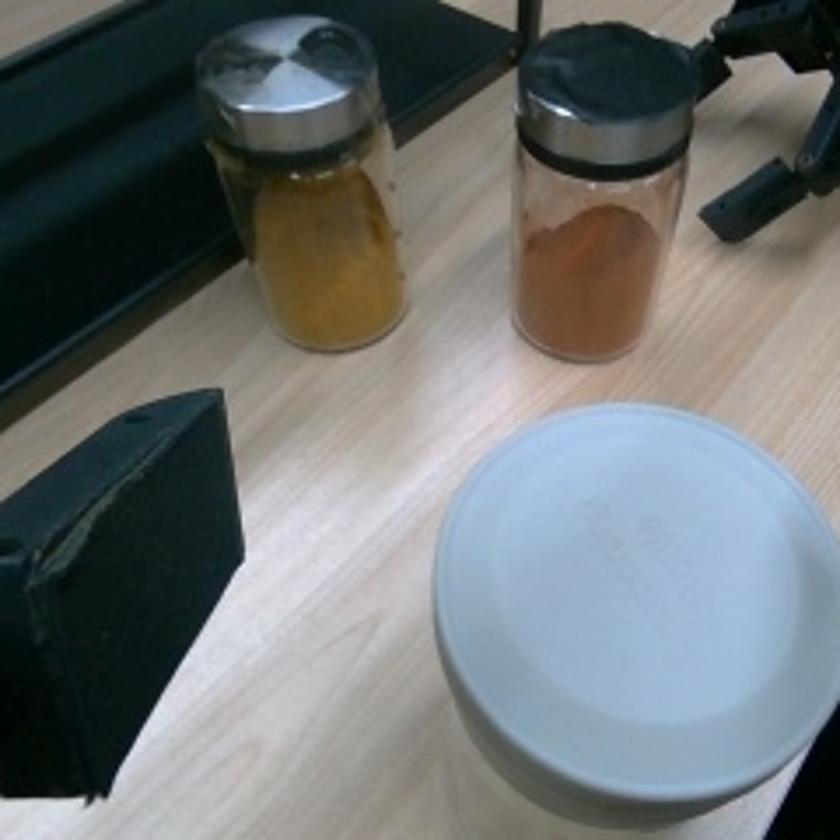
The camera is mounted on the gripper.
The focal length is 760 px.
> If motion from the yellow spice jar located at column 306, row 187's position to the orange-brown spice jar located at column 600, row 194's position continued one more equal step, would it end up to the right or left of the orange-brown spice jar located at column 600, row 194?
right
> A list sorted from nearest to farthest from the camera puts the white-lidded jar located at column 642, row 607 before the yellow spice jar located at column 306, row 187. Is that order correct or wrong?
correct
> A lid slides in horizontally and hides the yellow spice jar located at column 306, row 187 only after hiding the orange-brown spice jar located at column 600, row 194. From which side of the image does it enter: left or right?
right
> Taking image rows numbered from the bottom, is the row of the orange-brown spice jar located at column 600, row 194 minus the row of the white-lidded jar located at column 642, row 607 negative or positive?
positive
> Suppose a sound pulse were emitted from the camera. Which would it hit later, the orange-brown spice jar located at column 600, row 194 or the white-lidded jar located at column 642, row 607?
the orange-brown spice jar
